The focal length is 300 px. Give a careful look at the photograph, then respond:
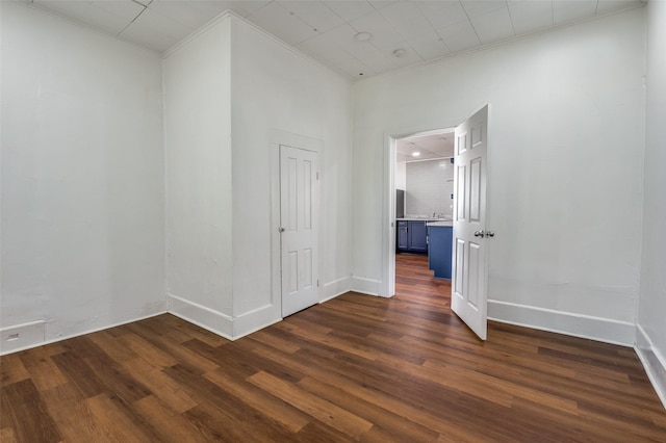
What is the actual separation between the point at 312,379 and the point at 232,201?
67.0 inches

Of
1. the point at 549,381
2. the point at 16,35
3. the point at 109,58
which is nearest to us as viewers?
the point at 549,381

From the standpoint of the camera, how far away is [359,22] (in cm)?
295

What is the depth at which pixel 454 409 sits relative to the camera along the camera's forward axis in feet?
6.18

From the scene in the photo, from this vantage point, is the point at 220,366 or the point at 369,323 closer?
the point at 220,366

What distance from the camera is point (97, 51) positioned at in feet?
9.99

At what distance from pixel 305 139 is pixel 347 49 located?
1.13m

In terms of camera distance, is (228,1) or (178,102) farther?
(178,102)

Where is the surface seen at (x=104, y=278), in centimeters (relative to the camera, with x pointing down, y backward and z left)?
(59, -314, 237)

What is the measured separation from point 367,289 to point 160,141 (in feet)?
10.7

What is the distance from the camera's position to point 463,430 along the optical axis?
1.71 m

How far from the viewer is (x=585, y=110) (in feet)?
9.58

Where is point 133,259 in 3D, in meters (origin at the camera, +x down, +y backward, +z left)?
(0.42, -3.36, 2.21)

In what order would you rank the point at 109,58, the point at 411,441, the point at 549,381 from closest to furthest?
the point at 411,441 → the point at 549,381 → the point at 109,58

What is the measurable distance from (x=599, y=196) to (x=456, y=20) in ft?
7.12

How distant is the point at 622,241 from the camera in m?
2.79

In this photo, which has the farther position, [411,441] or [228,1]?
[228,1]

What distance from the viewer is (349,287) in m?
4.48

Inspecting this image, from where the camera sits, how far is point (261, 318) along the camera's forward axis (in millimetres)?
3160

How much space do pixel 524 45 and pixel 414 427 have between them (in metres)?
3.70

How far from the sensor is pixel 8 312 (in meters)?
2.60

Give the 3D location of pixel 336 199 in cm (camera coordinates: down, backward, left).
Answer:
(-31, -422, -5)

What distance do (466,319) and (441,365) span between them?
0.98 metres
